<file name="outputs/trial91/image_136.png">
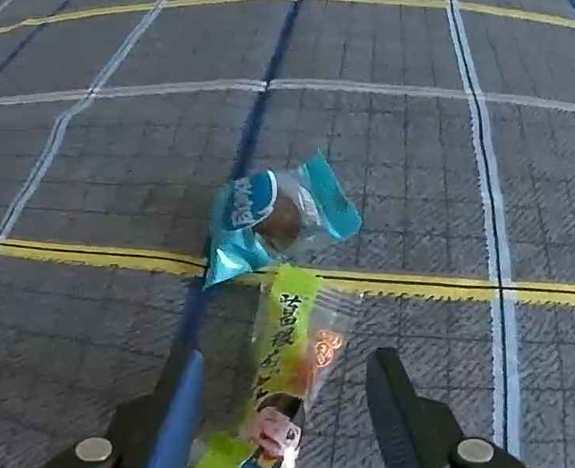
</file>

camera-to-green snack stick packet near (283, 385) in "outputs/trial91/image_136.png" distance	0.12 metres
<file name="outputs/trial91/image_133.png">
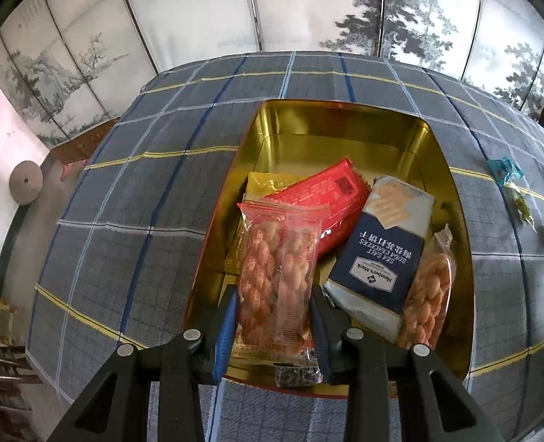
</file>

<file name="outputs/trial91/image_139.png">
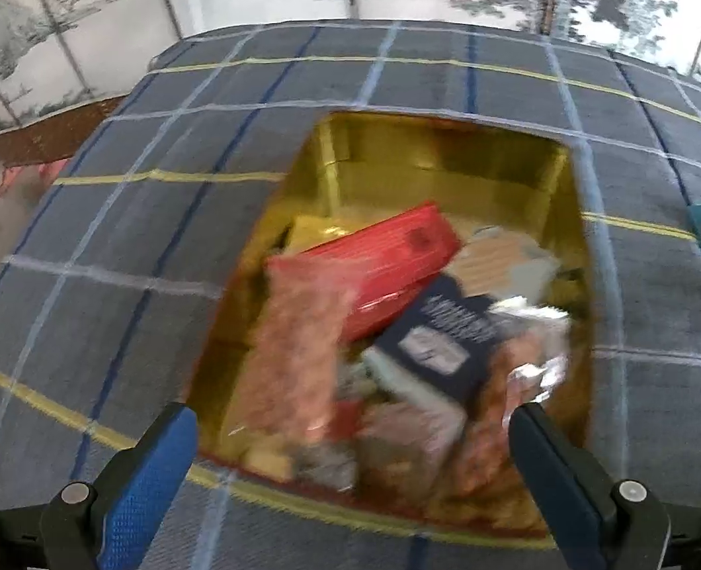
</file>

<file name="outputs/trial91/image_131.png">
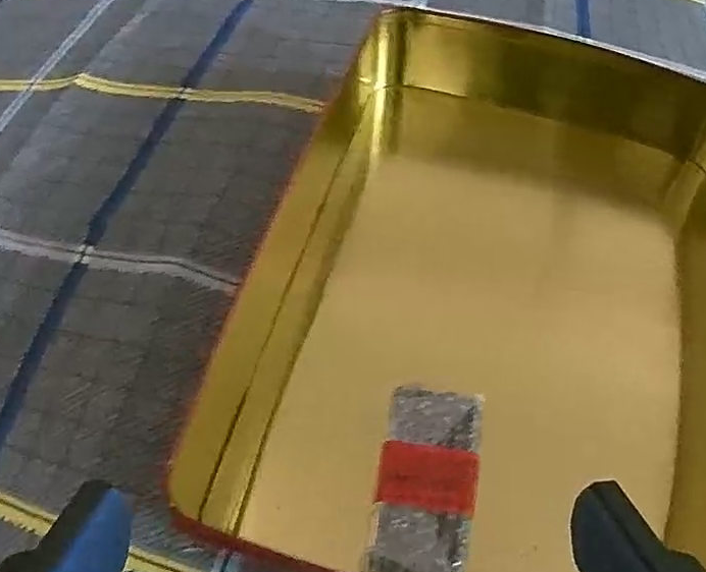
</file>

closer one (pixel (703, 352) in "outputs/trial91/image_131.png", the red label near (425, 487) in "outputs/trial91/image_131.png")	the red label near (425, 487) in "outputs/trial91/image_131.png"
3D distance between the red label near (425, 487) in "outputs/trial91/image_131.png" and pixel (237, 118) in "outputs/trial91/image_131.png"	0.21 metres
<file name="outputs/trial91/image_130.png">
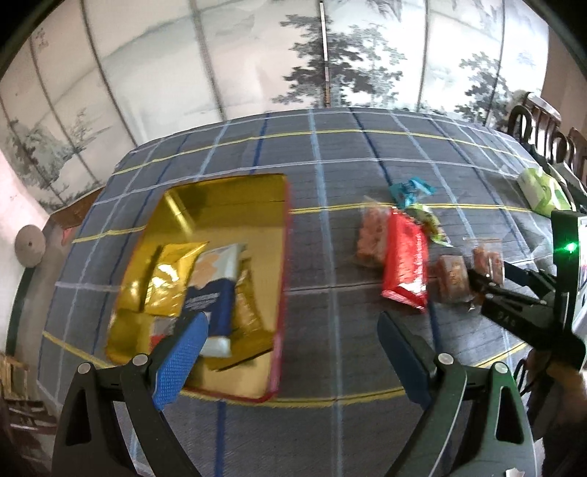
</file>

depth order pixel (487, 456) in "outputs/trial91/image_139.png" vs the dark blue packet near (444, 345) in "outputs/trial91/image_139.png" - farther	the dark blue packet near (444, 345) in "outputs/trial91/image_139.png"
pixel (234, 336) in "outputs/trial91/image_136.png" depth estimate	0.15 metres
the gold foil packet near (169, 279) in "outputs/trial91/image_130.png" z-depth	0.22 metres
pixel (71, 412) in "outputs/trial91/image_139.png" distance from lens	0.22 metres
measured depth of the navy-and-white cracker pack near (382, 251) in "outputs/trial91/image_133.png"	0.13 metres
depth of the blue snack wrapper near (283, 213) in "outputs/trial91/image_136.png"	0.15 metres
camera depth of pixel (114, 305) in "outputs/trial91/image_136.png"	0.16 metres
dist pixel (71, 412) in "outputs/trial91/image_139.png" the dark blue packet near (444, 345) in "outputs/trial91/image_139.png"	0.24 metres
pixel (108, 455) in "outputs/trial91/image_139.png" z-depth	0.20 metres
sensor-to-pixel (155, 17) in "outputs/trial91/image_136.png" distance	0.30 metres
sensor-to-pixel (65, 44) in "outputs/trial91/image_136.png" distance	0.30 metres
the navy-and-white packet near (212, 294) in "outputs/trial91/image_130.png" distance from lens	0.19 metres
